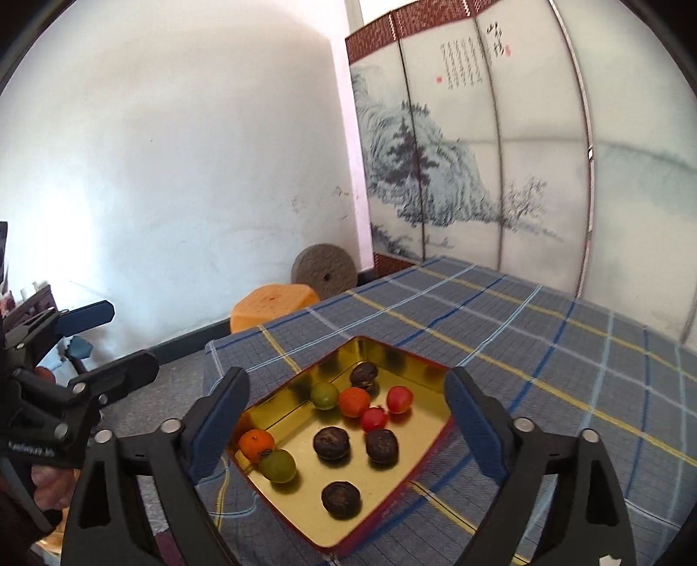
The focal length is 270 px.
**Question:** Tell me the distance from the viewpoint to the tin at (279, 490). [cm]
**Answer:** About 22 centimetres.

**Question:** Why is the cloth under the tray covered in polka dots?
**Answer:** It isn't; the cloth is plaid.

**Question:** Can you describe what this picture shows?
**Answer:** A gripper's dark jaws reach toward a shiny gold tray of small round fruits and dark brown round items on a plaid cloth, with a white wall and a painted folding screen behind.

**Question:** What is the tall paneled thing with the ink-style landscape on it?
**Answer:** It is a folding screen painted with a landscape.

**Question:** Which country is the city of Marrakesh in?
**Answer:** Marrakesh is in Morocco.

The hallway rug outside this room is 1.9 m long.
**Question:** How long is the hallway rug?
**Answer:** 1.9 m

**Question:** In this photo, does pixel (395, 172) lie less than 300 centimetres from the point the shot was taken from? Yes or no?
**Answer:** Yes.

